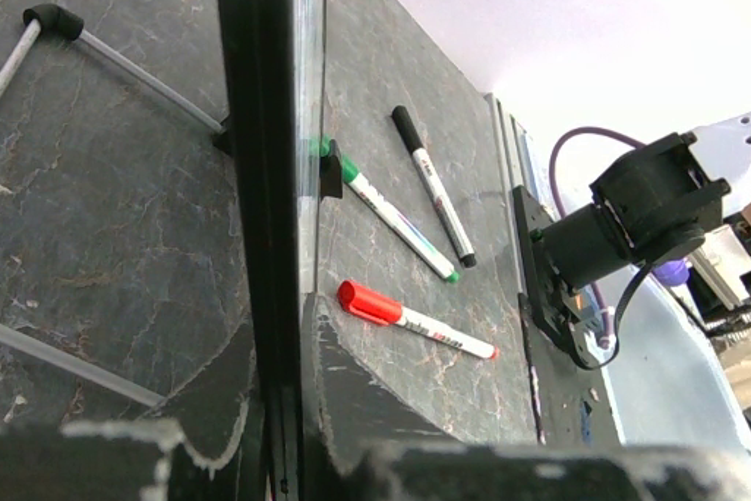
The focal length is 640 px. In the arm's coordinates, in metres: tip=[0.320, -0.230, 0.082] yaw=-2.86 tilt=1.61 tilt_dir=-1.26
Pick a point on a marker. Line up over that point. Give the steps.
Marker: at (401, 117)
Spot straight below the gripper: (115, 427)
Offset right in the picture ≈ 0.190 m
Offset up in the picture ≈ 0.319 m
Picture right, in the arm's axes = (cos(yaw), sin(yaw)) = (cos(-2.86), sin(-2.86)) = (-0.961, -0.278)
Picture up, in the arm's axes = (-sin(yaw), cos(yaw)) = (0.278, -0.961)
Move = offset right · picture right + offset up · picture up = 0.190 · (-0.961, -0.278) + 0.319 · (0.278, -0.961) = (-0.094, -0.359) m
New position = tip + move = (0.320, -0.230) + (-0.094, -0.359) = (0.226, -0.589) m
Distance to move = √((-0.094)² + (-0.359)²) = 0.371 m
Lined up already (within 0.02 m)? 0.371 ≥ 0.02, so no
